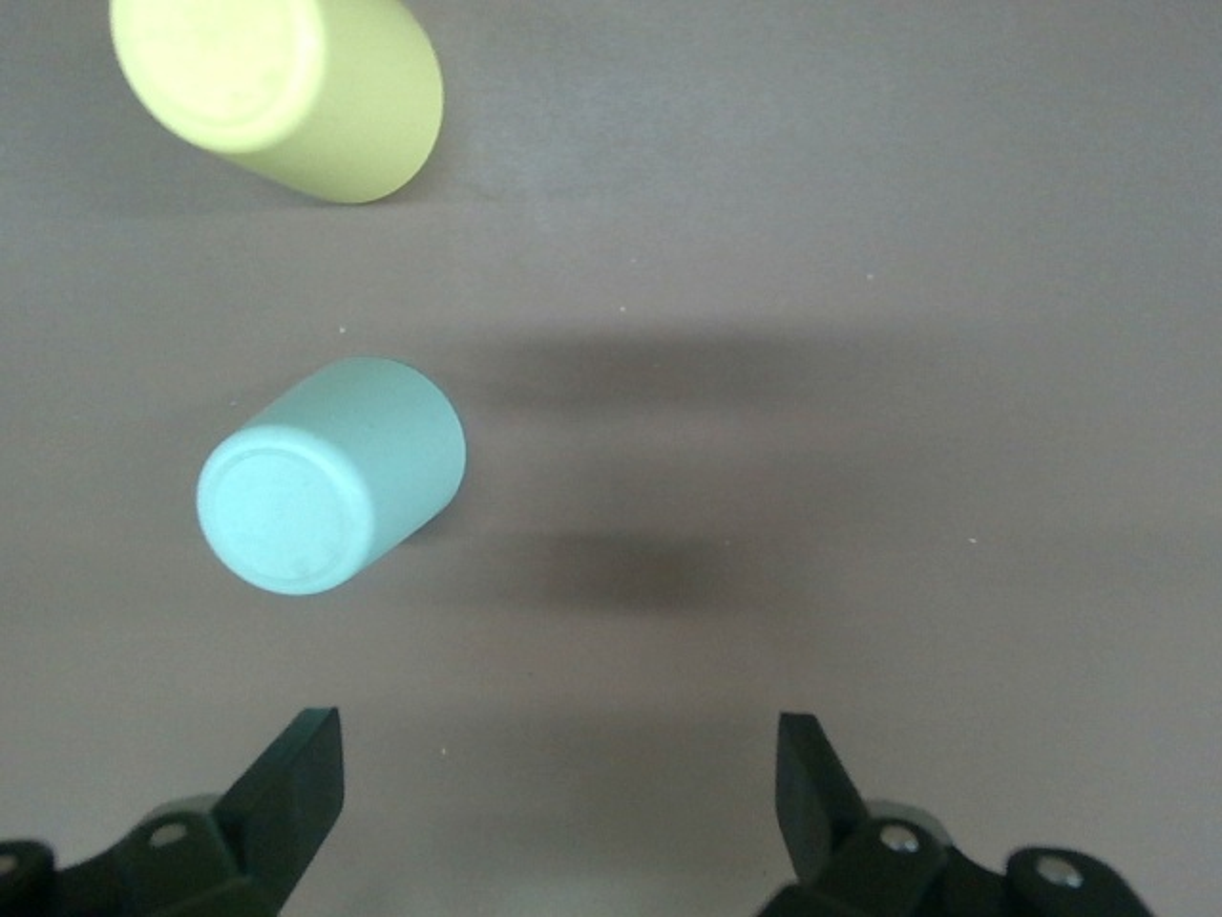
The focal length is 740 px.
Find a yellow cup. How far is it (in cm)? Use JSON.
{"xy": [316, 94], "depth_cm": 19.6}
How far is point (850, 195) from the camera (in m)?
0.269
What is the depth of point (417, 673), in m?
0.332
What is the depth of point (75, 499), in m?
0.315
